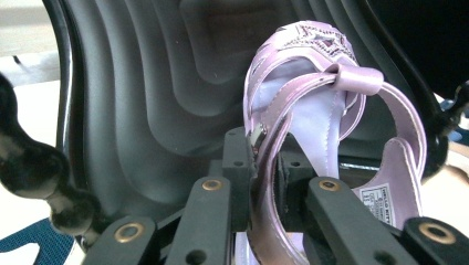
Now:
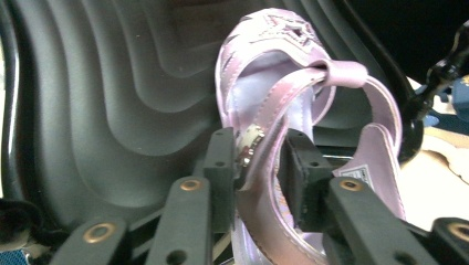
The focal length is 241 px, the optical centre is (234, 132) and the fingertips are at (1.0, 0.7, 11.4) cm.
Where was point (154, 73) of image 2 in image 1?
[190, 78]
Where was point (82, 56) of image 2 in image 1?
[126, 60]
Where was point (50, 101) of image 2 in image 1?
[97, 100]
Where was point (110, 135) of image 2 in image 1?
[149, 134]
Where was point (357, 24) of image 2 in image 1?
[385, 37]
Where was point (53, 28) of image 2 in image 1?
[102, 32]
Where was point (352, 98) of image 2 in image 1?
[379, 114]
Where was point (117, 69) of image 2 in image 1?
[157, 72]
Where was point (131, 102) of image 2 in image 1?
[169, 104]
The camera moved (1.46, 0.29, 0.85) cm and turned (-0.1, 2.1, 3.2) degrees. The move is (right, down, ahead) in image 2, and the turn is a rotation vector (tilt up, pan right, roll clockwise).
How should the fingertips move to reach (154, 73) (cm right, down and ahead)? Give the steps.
Match in image 1: (190, 78)
Lens distortion: small
Corrected for the turn = (190, 78) rotated by (0.1, -2.1, -3.2) degrees = (178, 80)
Disparity in x = 178 - 154 = 24 px
Pixels from centre = 178 - 234 = -56 px
Depth = (focal length × move right - pixels from centre × move ahead) / disparity = (241 × 1.46 - (-56) × 0.85) / 24 = (351.86 - (-47.6)) / 24 = 399.46 / 24 = 16.6 cm
Right of the camera = (x - centre x) × depth / focal length = (154 - 234) × 16.6 / 241 = -5.5 cm
Down from the camera = (y - centre y) × depth / focal length = (73 - 132) × 16.6 / 241 = -4.1 cm
Offset = (right, down, depth) - fingertips = (-5.5, -4.1, 16.6) - (1.0, 0.7, 11.4) = (-6.5, -4.8, 5.2) cm
If I closed now, would that point be between the fingertips? no
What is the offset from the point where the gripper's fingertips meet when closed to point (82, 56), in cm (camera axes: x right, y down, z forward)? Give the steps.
Match in image 1: (126, 60)
Lens distortion: small
Corrected for the turn = (126, 60) rotated by (0.1, -2.1, -3.2) degrees = (111, 65)
Disparity in x = 111 - 82 = 29 px
Pixels from centre = 111 - 234 = -123 px
Depth = (focal length × move right - pixels from centre × move ahead) / disparity = (241 × 1.46 - (-123) × 0.85) / 29 = (351.86 - (-104.55)) / 29 = 456.41 / 29 = 15.7 cm
Right of the camera = (x - centre x) × depth / focal length = (82 - 234) × 15.7 / 241 = -9.9 cm
Down from the camera = (y - centre y) × depth / focal length = (56 - 132) × 15.7 / 241 = -5.0 cm
Offset = (right, down, depth) - fingertips = (-9.9, -5.0, 15.7) - (1.0, 0.7, 11.4) = (-10.9, -5.7, 4.3) cm
If I closed now, would that point be between the fingertips? no
